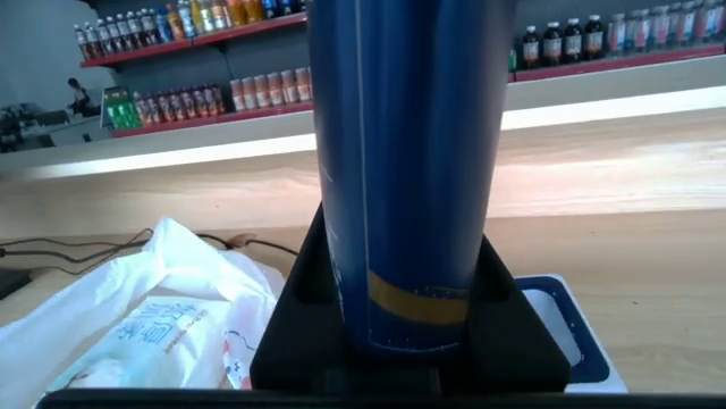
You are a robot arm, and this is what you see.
Query: checking depth order, the point at column 580, row 149 or the scanner at column 560, row 324 nearer the camera?
Result: the scanner at column 560, row 324
Query: checking depth order, the point at column 217, row 236 or the point at column 73, row 108 nearer the camera?
Result: the point at column 217, row 236
Query: checking depth order, the point at column 530, row 156 or the point at column 646, row 317 nearer the camera?
Result: the point at column 646, row 317
Query: checking depth order, the point at column 81, row 303 or the point at column 174, row 89 nearer the camera?
Result: the point at column 81, row 303
Query: Measure the straight-line distance from the point at column 530, row 156 to the scanner at column 560, row 324. I need it in millimetres.
Result: about 263 mm
Query: How distant is the point at column 646, row 317 from the point at column 174, row 89? I need it in millimetres.
Result: about 2288 mm
